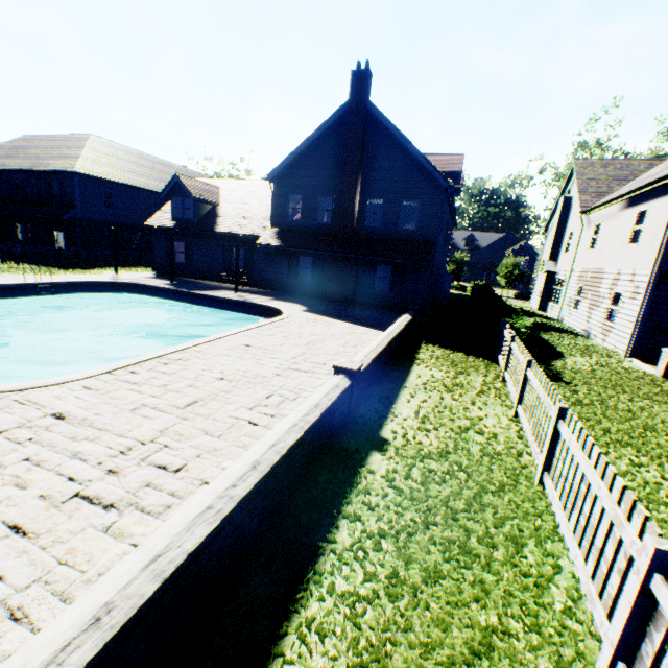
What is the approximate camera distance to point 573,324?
19672 mm

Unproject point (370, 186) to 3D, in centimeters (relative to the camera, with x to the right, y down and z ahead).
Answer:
(202, -830, 1878)

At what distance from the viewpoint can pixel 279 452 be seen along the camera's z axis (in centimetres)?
357

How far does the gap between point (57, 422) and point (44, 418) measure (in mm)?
279

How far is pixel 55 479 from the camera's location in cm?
393

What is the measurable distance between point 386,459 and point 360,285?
15.8 m

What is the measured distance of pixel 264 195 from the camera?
81.2 ft

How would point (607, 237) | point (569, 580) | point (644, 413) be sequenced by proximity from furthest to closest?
point (607, 237)
point (644, 413)
point (569, 580)

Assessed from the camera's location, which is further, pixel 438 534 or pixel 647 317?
pixel 647 317

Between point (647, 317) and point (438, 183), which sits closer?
point (647, 317)

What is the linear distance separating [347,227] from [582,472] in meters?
17.3

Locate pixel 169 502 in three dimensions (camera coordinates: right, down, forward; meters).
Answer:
(-1.85, 1.90, 3.76)

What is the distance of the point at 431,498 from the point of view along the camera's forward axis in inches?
170

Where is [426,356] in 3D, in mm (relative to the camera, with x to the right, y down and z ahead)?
(3021, 734, 10922)

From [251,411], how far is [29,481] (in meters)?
2.96

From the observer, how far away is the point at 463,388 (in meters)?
8.22

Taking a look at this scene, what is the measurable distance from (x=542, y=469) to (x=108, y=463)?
5.84 m

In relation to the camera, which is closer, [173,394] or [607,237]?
[173,394]

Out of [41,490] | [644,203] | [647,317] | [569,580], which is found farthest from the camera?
[644,203]

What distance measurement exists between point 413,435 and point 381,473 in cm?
126

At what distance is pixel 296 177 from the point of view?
20156 millimetres

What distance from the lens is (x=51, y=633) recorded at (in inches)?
69.3

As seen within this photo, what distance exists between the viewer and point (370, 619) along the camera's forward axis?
2.79m
